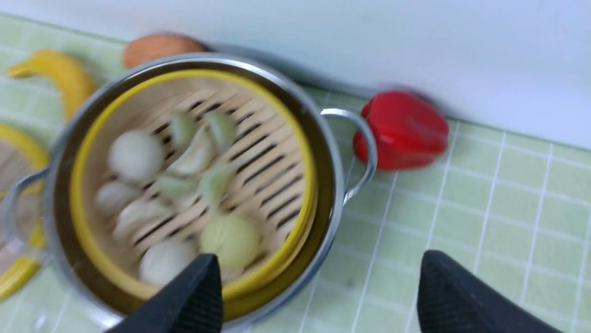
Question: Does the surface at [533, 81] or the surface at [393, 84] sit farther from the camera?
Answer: The surface at [393, 84].

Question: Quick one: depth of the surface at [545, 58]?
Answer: 320 mm.

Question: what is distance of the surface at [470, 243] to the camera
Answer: 415 mm.

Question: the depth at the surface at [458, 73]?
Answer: 374 mm.

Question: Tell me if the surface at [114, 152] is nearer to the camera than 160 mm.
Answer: No.

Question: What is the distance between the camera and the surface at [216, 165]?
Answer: 359 mm.

